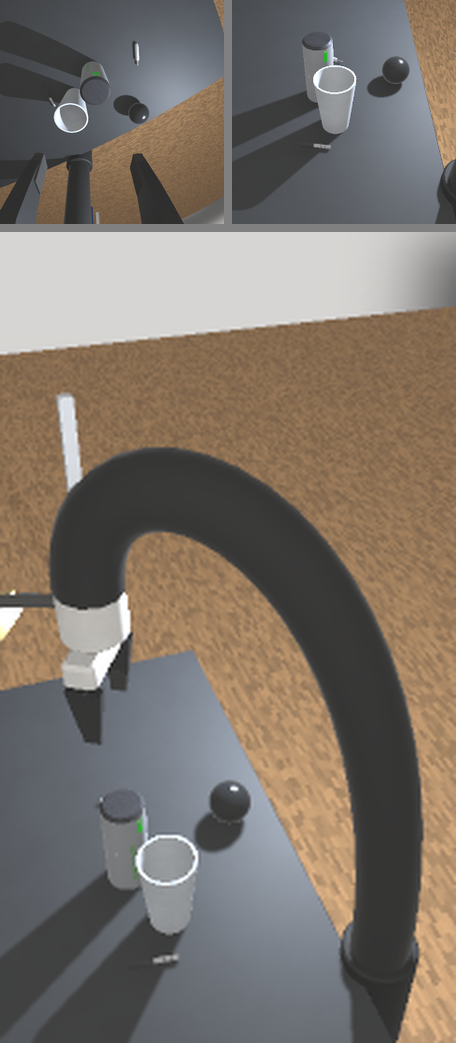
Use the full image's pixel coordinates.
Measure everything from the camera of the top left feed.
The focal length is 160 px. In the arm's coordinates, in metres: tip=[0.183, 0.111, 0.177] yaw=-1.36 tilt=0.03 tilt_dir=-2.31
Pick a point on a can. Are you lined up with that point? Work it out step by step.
Can: pixel (94, 84)
Going straight down, the gripper lands at: (87, 91)
Offset right in the image ≈ 0.011 m
Offset up in the image ≈ 0.013 m
Image right, in the arm's axes = (cos(yaw), sin(yaw)) = (cos(-1.36), sin(-1.36)) = (0.209, -0.978)
Image up, in the arm's axes = (-sin(yaw), cos(yaw)) = (0.978, 0.209)
Move = offset right × image right + offset up × image up = 0.011 × (0.209, -0.978) + 0.013 × (0.978, 0.209) = (0.015, -0.008) m
New position = tip + move = (0.183, 0.111) + (0.015, -0.008) = (0.198, 0.103) m
Distance to move = √(0.015² + (-0.008)²) = 0.017 m
Lined up (within 0.02 m)? 0.017 < 0.02, so yes
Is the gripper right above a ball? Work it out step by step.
Ball: pixel (138, 113)
Going straight down, the gripper lands at: (87, 91)
Offset right in the image ≈ 0.127 m
Offset up in the image ≈ -0.091 m
Image right, in the arm's axes = (cos(yaw), sin(yaw)) = (cos(-1.36), sin(-1.36)) = (0.209, -0.978)
Image up, in the arm's axes = (-sin(yaw), cos(yaw)) = (0.978, 0.209)
Move = offset right × image right + offset up × image up = 0.127 × (0.209, -0.978) + (-0.091) × (0.978, 0.209) = (-0.062, -0.143) m
New position = tip + move = (0.183, 0.111) + (-0.062, -0.143) = (0.121, -0.032) m
Distance to move = √((-0.062)² + (-0.143)²) = 0.156 m
Lined up (within 0.02 m)? 0.156 ≥ 0.02, so no
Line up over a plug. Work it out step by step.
Plug: pixel (136, 52)
Going straight down, the gripper lands at: (87, 91)
Offset right in the image ≈ 0.117 m
Offset up in the image ≈ 0.052 m
Image right, in the arm's axes = (cos(yaw), sin(yaw)) = (cos(-1.36), sin(-1.36)) = (0.209, -0.978)
Image up, in the arm's axes = (-sin(yaw), cos(yaw)) = (0.978, 0.209)
Move = offset right × image right + offset up × image up = 0.117 × (0.209, -0.978) + 0.052 × (0.978, 0.209) = (0.075, -0.104) m
New position = tip + move = (0.183, 0.111) + (0.075, -0.104) = (0.258, 0.007) m
Distance to move = √(0.075² + (-0.104)²) = 0.128 m
Already lined up (within 0.02 m)? 0.128 ≥ 0.02, so no
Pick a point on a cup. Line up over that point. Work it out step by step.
Cup: pixel (71, 113)
Going straight down, the gripper lands at: (87, 91)
Offset right in the image ≈ -0.038 m
Offset up in the image ≈ -0.093 m
Image right, in the arm's axes = (cos(yaw), sin(yaw)) = (cos(-1.36), sin(-1.36)) = (0.209, -0.978)
Image up, in the arm's axes = (-sin(yaw), cos(yaw)) = (0.978, 0.209)
Move = offset right × image right + offset up × image up = -0.038 × (0.209, -0.978) + (-0.093) × (0.978, 0.209) = (-0.099, 0.018) m
New position = tip + move = (0.183, 0.111) + (-0.099, 0.018) = (0.084, 0.129) m
Distance to move = √((-0.099)² + 0.018²) = 0.101 m
Already lined up (within 0.02 m)? 0.101 ≥ 0.02, so no
